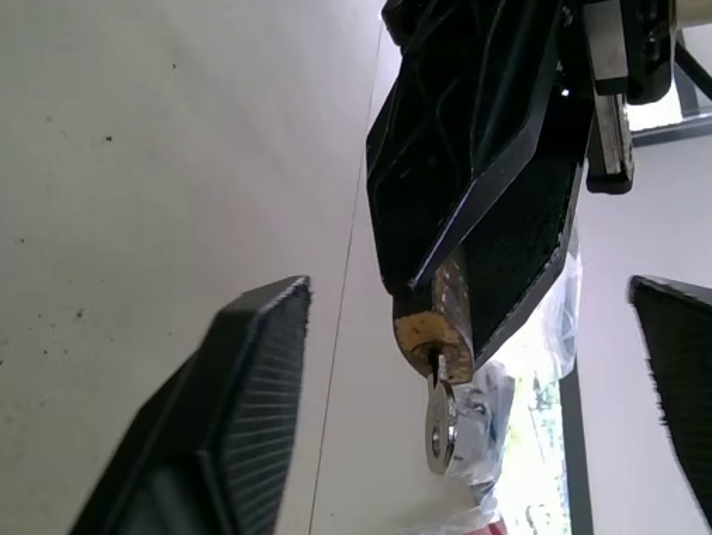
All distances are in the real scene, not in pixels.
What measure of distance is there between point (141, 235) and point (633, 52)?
0.165 meters

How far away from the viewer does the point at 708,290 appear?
0.084 m

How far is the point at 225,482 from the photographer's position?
0.062 metres

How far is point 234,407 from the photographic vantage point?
0.063 metres

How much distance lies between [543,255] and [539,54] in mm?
41

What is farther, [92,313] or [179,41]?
[179,41]

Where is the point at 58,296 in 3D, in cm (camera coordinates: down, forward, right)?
(0.8, 16.3, -8.6)

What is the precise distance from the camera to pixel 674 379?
84 mm

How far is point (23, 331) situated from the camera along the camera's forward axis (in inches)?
5.96

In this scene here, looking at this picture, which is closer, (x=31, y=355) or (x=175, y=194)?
(x=31, y=355)

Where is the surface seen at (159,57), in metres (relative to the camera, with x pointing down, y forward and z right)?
(-0.086, 0.226, -0.080)

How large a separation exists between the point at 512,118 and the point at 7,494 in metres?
0.147

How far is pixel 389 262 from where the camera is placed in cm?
8.3

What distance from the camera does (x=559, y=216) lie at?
0.391 ft

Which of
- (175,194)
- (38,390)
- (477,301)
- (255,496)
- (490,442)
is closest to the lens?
(255,496)

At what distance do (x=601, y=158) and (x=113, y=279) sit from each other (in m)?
0.154

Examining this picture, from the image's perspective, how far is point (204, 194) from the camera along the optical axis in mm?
241

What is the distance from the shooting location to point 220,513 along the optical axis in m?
0.064

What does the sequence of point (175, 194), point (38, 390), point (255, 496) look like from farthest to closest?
point (175, 194)
point (38, 390)
point (255, 496)

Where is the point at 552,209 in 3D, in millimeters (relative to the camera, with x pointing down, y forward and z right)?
(-13, 121, 43)

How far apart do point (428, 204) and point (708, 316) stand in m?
0.042

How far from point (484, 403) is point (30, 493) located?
0.411 metres

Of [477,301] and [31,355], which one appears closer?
[477,301]
